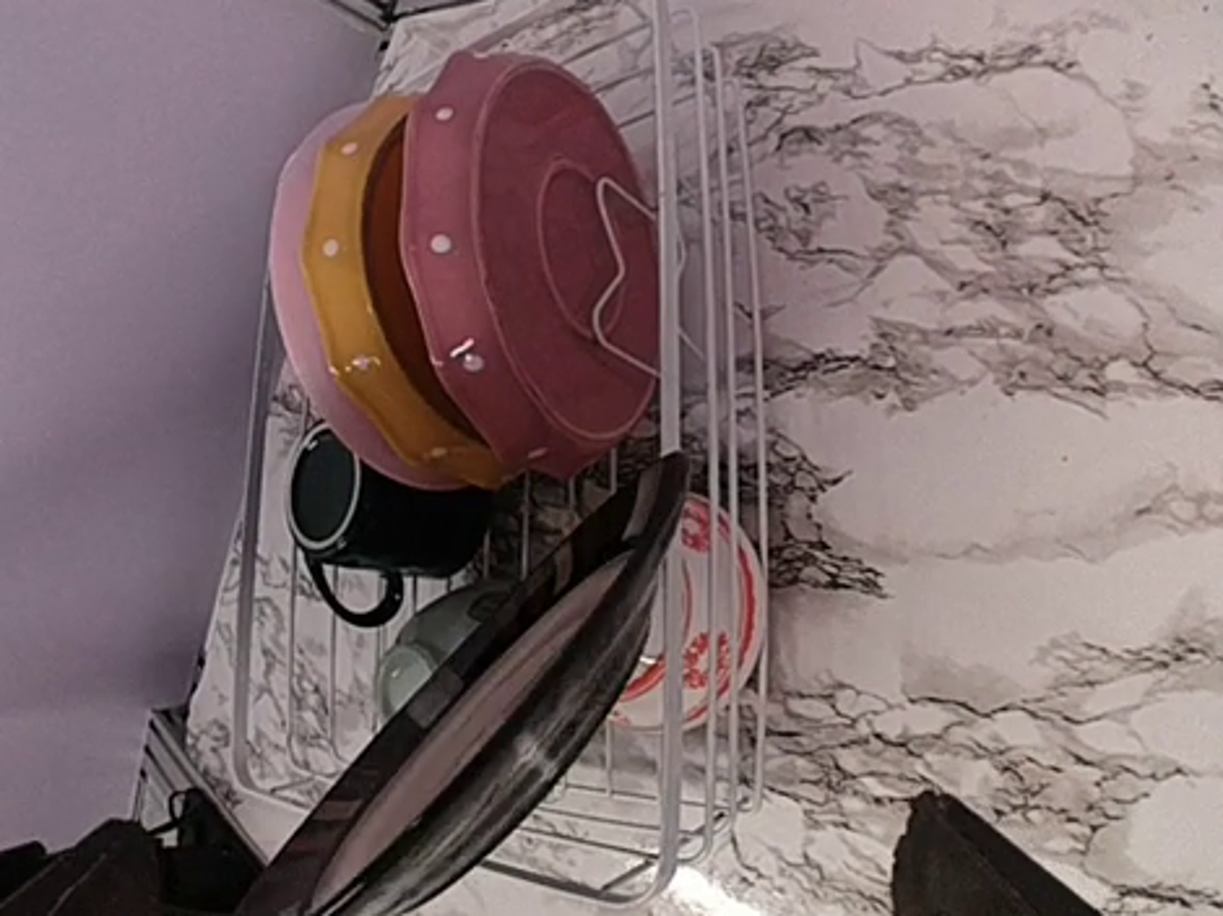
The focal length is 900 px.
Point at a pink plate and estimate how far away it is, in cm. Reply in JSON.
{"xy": [508, 253], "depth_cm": 33.4}
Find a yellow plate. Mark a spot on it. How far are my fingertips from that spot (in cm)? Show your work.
Where the fingertips would meet: pixel (532, 871), depth ≈ 9.4 cm
Yellow plate: pixel (352, 235), depth ≈ 34.8 cm
Ahead = object depth − fingertip depth = 34.8 − 9.4 = 25.4 cm
Right of the fingertips ≈ -6.6 cm
Down from the fingertips ≈ -12.6 cm
Distance = √(ahead² + right² + down²) = √(25.4² + (-6.6)² + (-12.6)²) = 29.1 cm
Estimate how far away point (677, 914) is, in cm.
39.1
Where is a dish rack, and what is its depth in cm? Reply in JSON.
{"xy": [581, 844], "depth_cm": 44.0}
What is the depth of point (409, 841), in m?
0.18
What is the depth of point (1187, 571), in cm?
26.7
